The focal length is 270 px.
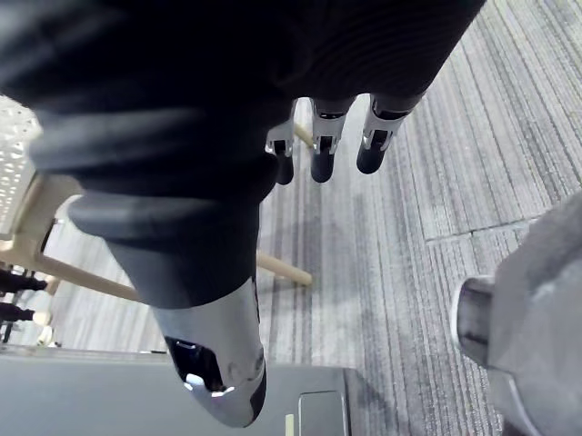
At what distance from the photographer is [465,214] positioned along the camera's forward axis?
0.39m

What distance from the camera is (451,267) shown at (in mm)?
375

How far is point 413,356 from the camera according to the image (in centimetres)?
36.9

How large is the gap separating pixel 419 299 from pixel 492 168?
0.21 metres

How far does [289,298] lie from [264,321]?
0.264 feet

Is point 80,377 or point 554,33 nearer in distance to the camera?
point 80,377

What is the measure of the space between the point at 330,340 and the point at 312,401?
142 mm

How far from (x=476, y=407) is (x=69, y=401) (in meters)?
0.39

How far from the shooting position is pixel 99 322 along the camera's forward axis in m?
1.35

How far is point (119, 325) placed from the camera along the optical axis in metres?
1.15

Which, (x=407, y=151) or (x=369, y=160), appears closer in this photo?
(x=369, y=160)

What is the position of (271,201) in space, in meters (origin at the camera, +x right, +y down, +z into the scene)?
(-0.032, -0.069, 0.714)

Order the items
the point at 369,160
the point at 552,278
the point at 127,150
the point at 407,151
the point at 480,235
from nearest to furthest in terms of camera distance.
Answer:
the point at 127,150 → the point at 552,278 → the point at 369,160 → the point at 480,235 → the point at 407,151

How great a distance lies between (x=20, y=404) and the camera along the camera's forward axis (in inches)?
6.09

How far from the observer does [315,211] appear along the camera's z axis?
59.4 cm

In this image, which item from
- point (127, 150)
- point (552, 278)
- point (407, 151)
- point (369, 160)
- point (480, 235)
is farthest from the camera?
point (407, 151)

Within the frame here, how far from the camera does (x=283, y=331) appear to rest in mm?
536

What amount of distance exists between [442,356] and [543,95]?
380 millimetres

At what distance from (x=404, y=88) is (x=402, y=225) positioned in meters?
0.40

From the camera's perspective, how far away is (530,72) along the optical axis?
0.39 m

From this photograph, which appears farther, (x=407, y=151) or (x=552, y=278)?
(x=407, y=151)

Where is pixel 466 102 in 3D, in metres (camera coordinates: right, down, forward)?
(0.298, -0.204, 0.445)

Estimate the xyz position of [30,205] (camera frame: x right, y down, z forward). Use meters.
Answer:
(-0.284, -0.024, 0.305)
